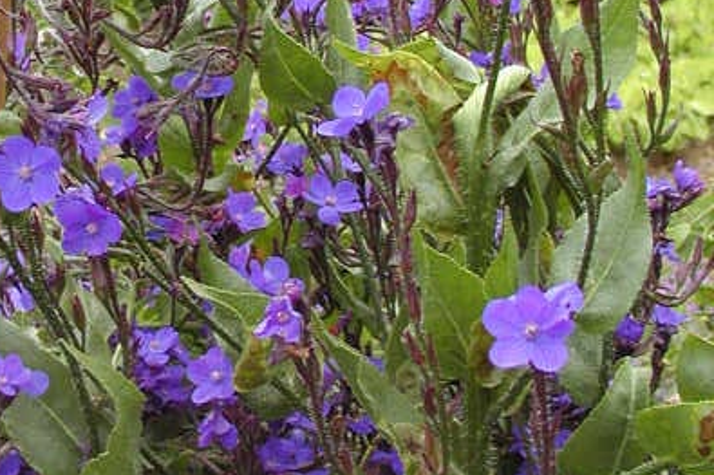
How wide should I open the fingers to get around the purple flower at <532, 327> (centimetres)? -> 2.3
how wide would u say the green leaf at <604, 275> is
Give it in centimetres. -> 2.6
The green leaf at <604, 275> is how far from the camera (centimetres)? -> 65.4
